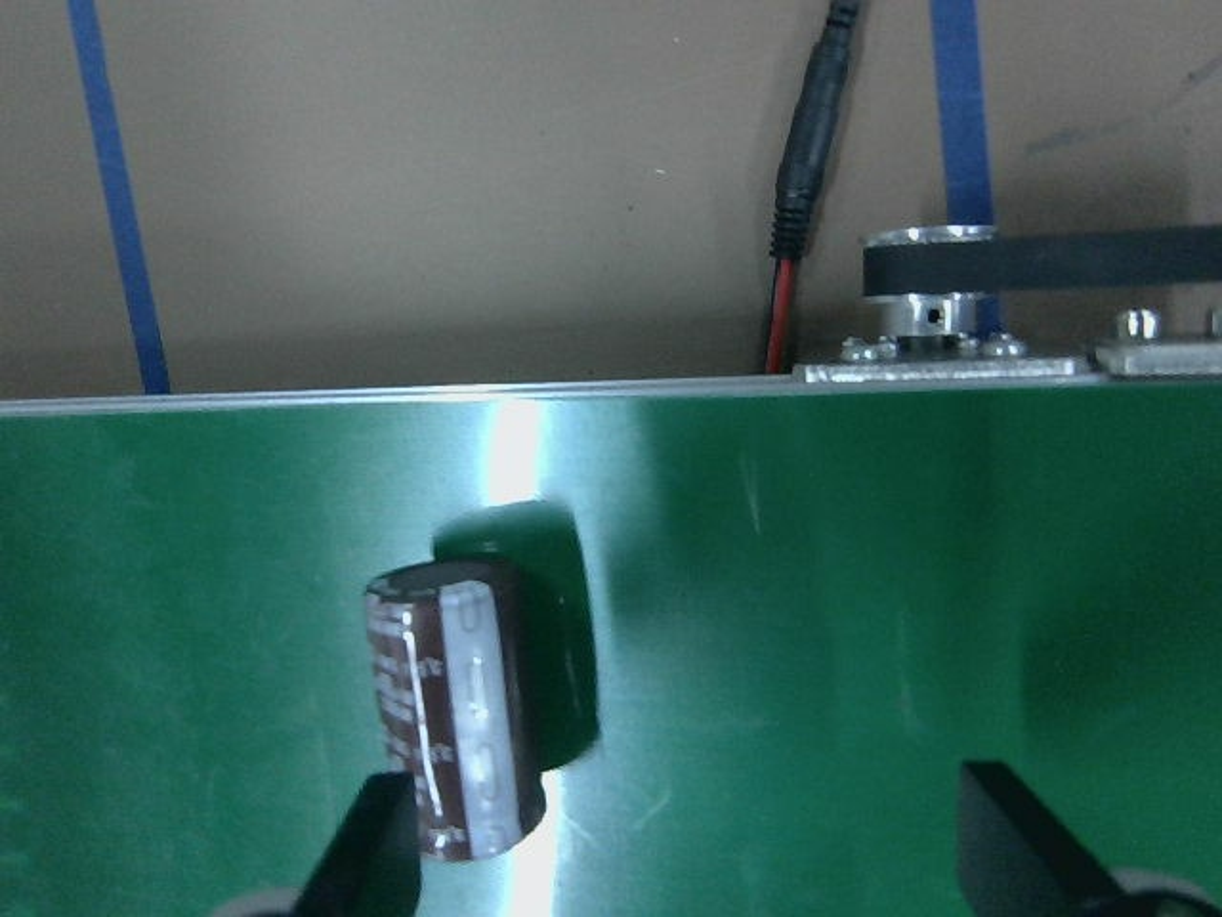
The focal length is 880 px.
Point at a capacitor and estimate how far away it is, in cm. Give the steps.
Pixel: (440, 619)
Edges: (438, 562), (472, 858)
Size in the image = sqrt((472 - 438)^2 + (858 - 562)^2) = 298 px
Physical size: about 5.9 cm
Depth = focal length * physical size / size in the image = 880 * 5.9 / 298 = 17.4 cm
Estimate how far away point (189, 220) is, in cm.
26.5
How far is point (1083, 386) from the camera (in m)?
0.146
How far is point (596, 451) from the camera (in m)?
0.173
